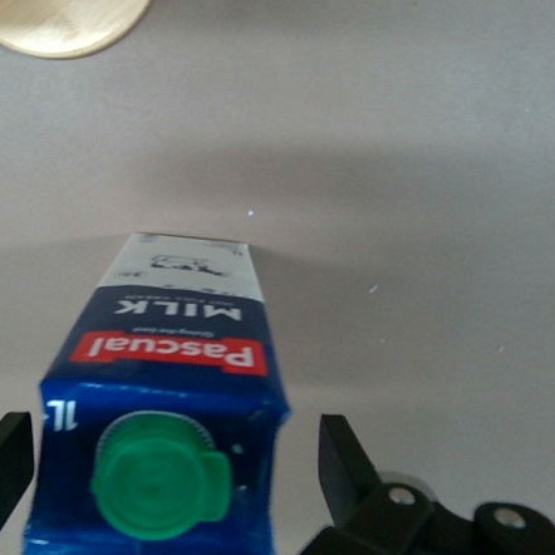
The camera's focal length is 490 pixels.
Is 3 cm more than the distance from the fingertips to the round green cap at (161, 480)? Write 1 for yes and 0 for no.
0
